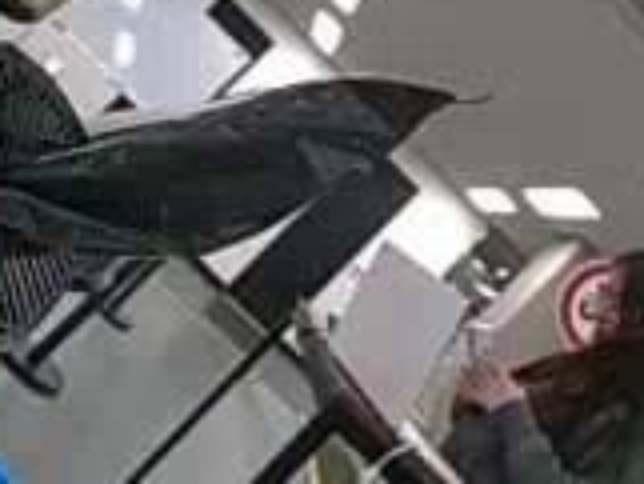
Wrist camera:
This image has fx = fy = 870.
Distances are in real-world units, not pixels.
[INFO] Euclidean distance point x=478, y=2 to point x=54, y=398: 3.00 m
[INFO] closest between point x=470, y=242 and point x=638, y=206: point x=638, y=206
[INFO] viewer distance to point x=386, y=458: 1.42 m
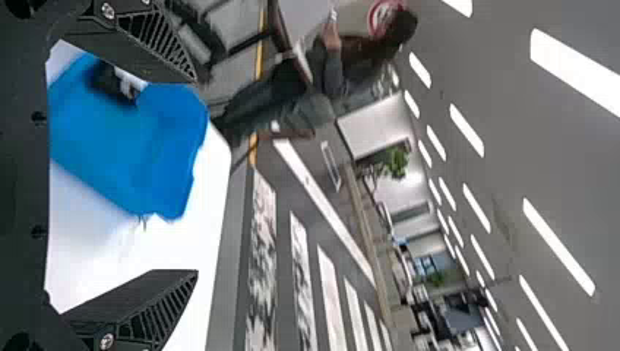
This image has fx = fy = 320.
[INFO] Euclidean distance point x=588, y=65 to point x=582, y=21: 0.31 m
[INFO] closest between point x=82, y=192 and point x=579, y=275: point x=82, y=192
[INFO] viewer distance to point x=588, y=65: 2.26 m
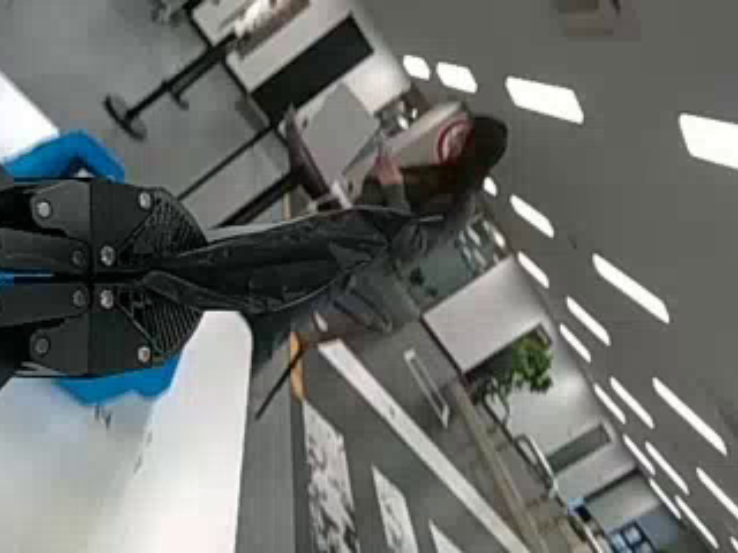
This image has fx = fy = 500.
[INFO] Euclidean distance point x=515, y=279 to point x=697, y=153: 5.78 m
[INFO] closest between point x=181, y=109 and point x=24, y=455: point x=24, y=455
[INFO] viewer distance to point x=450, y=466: 5.22 m
